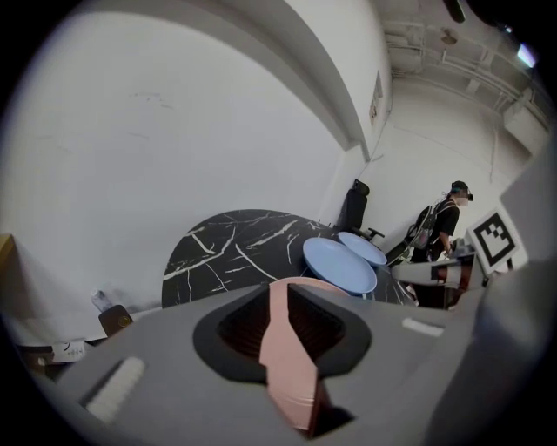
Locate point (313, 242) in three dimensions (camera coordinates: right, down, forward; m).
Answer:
(0.117, 0.072, 0.424)

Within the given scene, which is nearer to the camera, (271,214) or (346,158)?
(271,214)

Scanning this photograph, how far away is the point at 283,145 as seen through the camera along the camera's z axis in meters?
0.57

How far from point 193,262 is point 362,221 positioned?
75.10 inches

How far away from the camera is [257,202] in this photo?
0.62 meters

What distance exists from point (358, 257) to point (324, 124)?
0.80m

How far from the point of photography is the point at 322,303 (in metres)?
0.07

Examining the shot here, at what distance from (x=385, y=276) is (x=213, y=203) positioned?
71.6 centimetres

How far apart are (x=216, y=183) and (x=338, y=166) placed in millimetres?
1100

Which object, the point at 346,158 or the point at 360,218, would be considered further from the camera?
the point at 360,218

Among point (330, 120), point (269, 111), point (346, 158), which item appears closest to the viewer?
point (269, 111)

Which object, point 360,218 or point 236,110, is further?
point 360,218

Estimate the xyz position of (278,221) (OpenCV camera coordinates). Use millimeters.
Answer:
(-3, 2, 579)

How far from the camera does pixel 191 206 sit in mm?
396

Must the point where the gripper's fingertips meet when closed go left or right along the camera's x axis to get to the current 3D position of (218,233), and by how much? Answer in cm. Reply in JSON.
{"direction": "left", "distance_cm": 18.2}

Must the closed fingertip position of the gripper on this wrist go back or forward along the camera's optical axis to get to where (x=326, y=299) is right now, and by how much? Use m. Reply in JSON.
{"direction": "back", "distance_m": 0.034}

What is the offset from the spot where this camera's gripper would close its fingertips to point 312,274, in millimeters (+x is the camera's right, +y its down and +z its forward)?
(78, 86, 209)

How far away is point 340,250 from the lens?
1.478 ft

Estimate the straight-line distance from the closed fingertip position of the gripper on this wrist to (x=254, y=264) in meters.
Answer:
0.20

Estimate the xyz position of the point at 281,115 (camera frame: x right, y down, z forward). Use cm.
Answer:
(1.2, -46.1, 47.9)

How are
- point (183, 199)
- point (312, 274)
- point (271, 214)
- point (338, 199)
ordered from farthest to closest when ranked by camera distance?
point (338, 199) → point (271, 214) → point (183, 199) → point (312, 274)

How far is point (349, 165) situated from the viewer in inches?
42.52

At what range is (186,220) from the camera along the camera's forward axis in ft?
1.32

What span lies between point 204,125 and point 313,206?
0.97 meters

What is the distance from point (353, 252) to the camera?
0.44 m

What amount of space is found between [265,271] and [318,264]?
0.16 meters

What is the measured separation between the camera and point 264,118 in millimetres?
437
